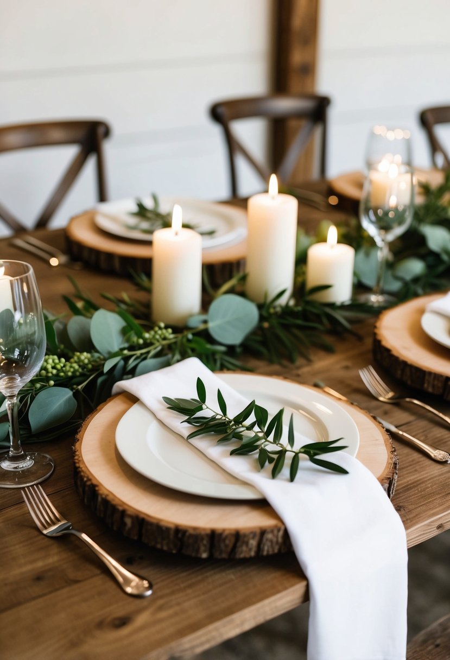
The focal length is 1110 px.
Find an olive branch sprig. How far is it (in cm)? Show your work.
Location: (252, 432)
Endpoints: (162, 398), (347, 472)
Apparent span = √((347 - 162)² + (472 - 398)²) = 199 px
Physical span ≈ 20.6 cm
Distance from the camera = focal length · physical span / apparent span = 1110 · 20.6 / 199 = 114.9 cm
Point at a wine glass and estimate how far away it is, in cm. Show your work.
Location: (386, 216)
Endpoints: (375, 306), (392, 164)
Apparent span = √((392 - 375)² + (306 - 164)²) = 143 px
Physical span ≈ 20.8 cm
Distance from the camera = focal length · physical span / apparent span = 1110 · 20.8 / 143 = 161.5 cm
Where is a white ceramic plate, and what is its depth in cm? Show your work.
Location: (204, 473)
Endpoints: (125, 461), (343, 409)
Apparent span = √((343 - 125)² + (461 - 409)²) = 224 px
Physical span ≈ 23.4 cm
Distance from the camera = focal length · physical span / apparent span = 1110 · 23.4 / 224 = 116.0 cm
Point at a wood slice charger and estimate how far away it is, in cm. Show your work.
Location: (184, 509)
Endpoints: (79, 491), (391, 496)
Apparent span = √((391 - 79)² + (496 - 491)²) = 312 px
Physical span ≈ 30.0 cm
Distance from the camera = focal length · physical span / apparent span = 1110 · 30.0 / 312 = 106.7 cm
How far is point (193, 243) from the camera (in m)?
1.468
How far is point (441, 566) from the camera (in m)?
2.192
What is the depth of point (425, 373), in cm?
134.5
